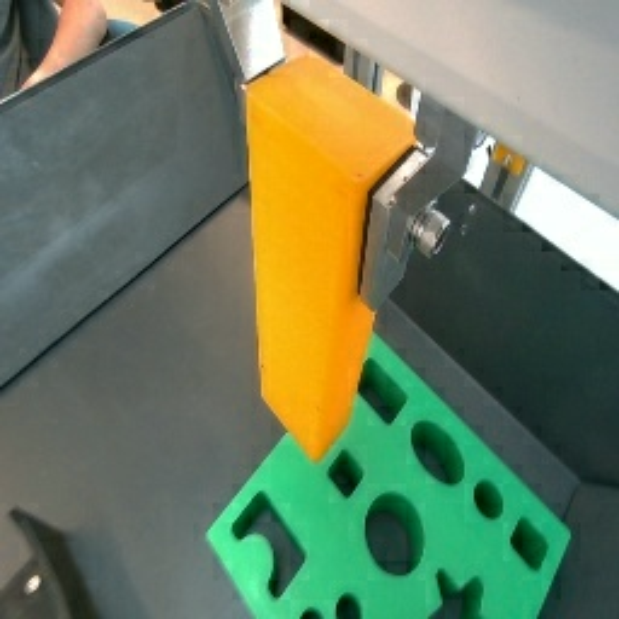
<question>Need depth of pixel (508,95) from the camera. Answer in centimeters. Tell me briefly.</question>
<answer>Close to 6.6 centimeters.</answer>
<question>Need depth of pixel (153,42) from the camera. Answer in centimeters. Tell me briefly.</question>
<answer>Close to 52.4 centimeters.</answer>
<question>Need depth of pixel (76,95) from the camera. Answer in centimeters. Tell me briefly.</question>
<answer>Close to 48.2 centimeters.</answer>
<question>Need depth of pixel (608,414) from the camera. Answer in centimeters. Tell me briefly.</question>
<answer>Close to 35.9 centimeters.</answer>
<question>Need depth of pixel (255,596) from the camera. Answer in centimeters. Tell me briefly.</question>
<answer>Close to 31.2 centimeters.</answer>
